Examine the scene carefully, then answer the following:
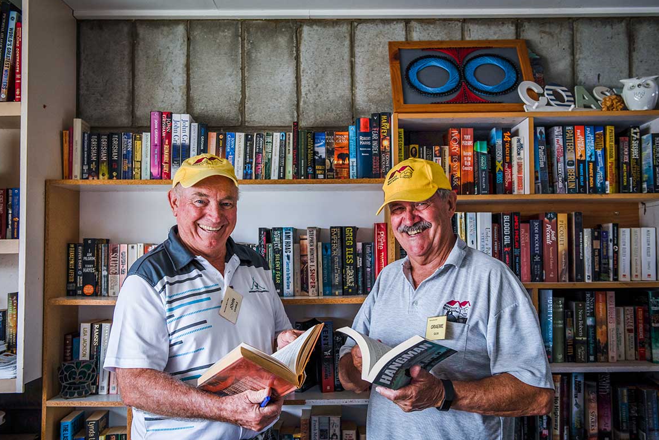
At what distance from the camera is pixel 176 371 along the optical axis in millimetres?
1475

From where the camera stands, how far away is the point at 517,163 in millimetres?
2273

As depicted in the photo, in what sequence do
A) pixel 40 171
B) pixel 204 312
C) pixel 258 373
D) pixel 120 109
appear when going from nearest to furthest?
1. pixel 258 373
2. pixel 204 312
3. pixel 40 171
4. pixel 120 109

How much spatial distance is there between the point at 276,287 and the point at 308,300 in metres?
0.18

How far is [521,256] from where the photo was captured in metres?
2.24

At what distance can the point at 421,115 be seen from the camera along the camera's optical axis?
7.33 feet

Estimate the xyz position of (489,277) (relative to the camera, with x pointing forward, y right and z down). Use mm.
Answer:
(1487, 521, 187)

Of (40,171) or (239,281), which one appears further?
(40,171)

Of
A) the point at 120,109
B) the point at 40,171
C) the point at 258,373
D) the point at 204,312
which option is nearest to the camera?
the point at 258,373

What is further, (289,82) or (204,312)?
(289,82)

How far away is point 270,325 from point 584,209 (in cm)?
184

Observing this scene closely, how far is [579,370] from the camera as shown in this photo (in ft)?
7.04

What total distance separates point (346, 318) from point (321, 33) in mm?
1589

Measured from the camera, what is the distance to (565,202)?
96.1 inches

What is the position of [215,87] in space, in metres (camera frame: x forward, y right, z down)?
(2.56, -0.64, -0.74)

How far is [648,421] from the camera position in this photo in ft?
7.19

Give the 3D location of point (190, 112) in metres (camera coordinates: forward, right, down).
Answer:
(2.56, -0.78, -0.60)

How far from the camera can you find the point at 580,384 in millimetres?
2229

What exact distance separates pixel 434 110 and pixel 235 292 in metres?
1.35

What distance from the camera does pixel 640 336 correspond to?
7.42 feet

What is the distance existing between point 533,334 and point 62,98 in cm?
244

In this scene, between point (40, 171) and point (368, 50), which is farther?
point (368, 50)

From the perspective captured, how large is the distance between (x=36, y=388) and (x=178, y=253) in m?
1.55
